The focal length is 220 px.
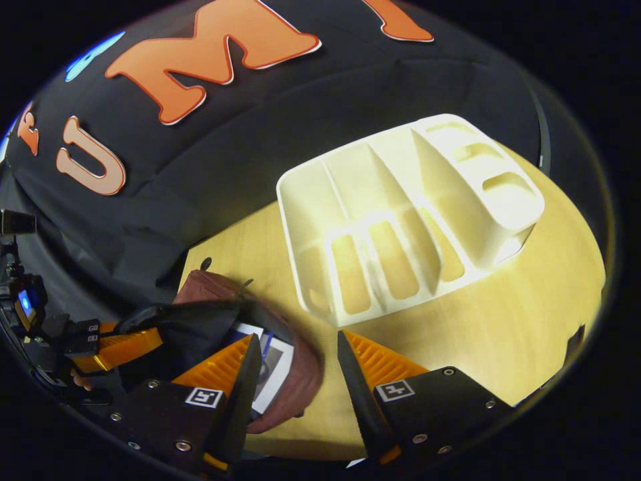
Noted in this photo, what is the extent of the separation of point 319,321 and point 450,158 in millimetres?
351

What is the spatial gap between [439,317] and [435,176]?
26.1 cm

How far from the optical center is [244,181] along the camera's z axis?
49.7cm

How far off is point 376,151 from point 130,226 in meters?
0.746

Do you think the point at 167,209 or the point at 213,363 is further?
the point at 167,209

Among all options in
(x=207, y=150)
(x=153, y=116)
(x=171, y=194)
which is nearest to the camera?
(x=153, y=116)

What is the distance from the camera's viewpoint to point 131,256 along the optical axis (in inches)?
21.76

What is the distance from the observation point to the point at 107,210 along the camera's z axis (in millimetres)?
414

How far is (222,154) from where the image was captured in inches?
15.96

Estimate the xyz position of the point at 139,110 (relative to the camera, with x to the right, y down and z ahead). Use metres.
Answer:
(-0.338, -0.302, 0.228)

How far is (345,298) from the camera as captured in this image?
0.344 meters

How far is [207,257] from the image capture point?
0.593m

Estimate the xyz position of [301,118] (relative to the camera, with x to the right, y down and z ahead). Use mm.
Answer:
(-29, -288, 382)

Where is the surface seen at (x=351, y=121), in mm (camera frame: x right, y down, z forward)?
(80, -302, 417)

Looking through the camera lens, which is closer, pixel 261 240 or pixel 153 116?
pixel 153 116

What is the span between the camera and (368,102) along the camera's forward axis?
37.4 centimetres

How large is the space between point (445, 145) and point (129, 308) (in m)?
1.015

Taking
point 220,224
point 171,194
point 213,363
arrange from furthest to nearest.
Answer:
point 220,224
point 171,194
point 213,363

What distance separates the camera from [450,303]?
10.50 inches

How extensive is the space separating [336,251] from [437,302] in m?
0.213

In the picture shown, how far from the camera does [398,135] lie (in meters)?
0.292

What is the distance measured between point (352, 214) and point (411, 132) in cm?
21.0

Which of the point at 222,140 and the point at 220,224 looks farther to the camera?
the point at 220,224
